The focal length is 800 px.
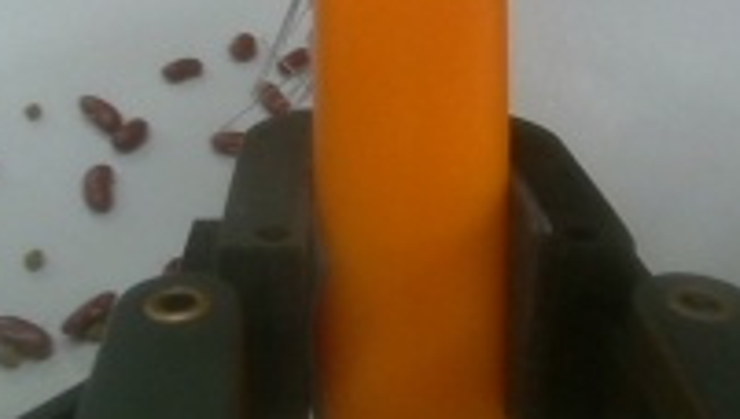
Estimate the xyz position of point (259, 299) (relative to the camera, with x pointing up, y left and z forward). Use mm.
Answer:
(-9, 11, 77)

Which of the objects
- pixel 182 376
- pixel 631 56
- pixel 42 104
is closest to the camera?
pixel 182 376

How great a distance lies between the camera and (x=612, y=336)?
0.081 metres

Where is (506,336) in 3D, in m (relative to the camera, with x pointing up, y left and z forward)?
(-0.014, -0.014, 0.089)

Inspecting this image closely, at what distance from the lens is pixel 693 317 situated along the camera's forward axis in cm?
7.2

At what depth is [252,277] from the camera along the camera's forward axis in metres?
0.077

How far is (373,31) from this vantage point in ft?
0.275

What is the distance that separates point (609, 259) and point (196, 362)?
0.131 feet

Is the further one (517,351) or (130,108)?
(130,108)

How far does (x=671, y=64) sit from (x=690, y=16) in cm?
4.8

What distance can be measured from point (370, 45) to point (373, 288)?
26 mm

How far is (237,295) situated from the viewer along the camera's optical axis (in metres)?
0.073

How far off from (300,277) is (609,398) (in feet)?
0.109

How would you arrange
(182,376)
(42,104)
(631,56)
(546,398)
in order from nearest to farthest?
(182,376) < (546,398) < (42,104) < (631,56)

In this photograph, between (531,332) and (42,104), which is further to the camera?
(42,104)

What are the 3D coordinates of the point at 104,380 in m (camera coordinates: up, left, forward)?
(-0.013, 0.021, 0.062)

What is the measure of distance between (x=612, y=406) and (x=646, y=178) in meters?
0.210

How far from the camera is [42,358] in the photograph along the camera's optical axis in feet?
0.626

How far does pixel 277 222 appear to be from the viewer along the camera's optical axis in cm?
8.0

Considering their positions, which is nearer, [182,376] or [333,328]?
[182,376]

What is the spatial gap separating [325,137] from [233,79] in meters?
0.201

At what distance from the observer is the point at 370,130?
0.278 ft

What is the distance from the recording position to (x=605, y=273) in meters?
0.079
